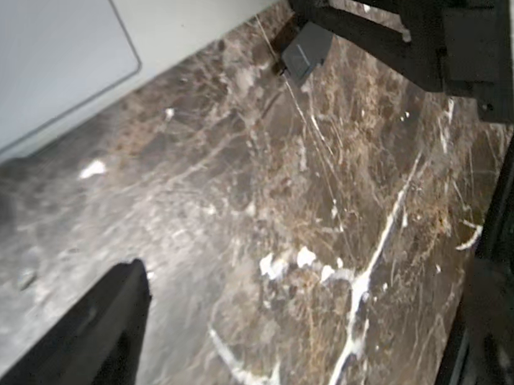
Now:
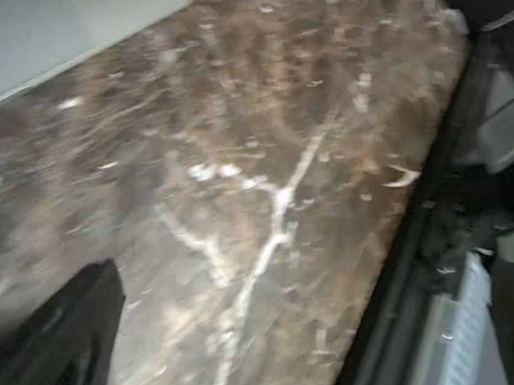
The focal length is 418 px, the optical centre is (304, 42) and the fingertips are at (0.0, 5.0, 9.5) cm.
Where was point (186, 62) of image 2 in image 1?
[264, 88]
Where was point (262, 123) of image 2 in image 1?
[347, 179]
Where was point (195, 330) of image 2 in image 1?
out of view
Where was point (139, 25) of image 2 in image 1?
[211, 34]
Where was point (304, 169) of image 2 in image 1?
[384, 240]
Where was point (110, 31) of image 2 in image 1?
[167, 45]
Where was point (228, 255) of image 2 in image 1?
out of view
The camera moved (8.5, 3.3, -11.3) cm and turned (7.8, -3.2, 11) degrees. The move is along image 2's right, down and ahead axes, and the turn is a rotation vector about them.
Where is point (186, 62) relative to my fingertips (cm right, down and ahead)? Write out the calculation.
Match in image 1: (264, 88)
Lens distortion: small
Corrected for the turn = (264, 88) rotated by (-7.8, 3.2, -11) degrees = (302, 151)
Disparity in x = 302 - 186 = 116 px
Pixels from centre = 302 - 304 = -2 px
Depth = (focal length × move right - pixels from centre × move ahead) / disparity = (418 × 8.5 - (-2) × (-11.3)) / 116 = (3553 - 22.6) / 116 = 3530.4 / 116 = 30.4 cm
Right of the camera ≈ -8.6 cm
Down from the camera ≈ 1.3 cm
Offset = (right, down, depth) - fingertips = (-8.6, 1.3, 30.4) - (0.0, 5.0, 9.5) = (-8.6, -3.7, 20.9) cm
Between the fingers? no
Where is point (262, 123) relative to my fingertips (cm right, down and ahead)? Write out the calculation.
Match in image 1: (347, 179)
Lens distortion: small
Corrected for the turn = (347, 179) rotated by (-7.8, 3.2, -11) degrees = (406, 233)
Disparity in x = 406 - 262 = 144 px
Pixels from centre = 406 - 304 = 102 px
Depth = (focal length × move right - pixels from centre × move ahead) / disparity = (418 × 8.5 - 102 × (-11.3)) / 144 = (3553 - (-1152.6)) / 144 = 4705.6 / 144 = 32.7 cm
Right of the camera ≈ -3.3 cm
Down from the camera ≈ 5.9 cm
Offset = (right, down, depth) - fingertips = (-3.3, 5.9, 32.7) - (0.0, 5.0, 9.5) = (-3.3, 0.9, 23.2) cm
Between the fingers? no
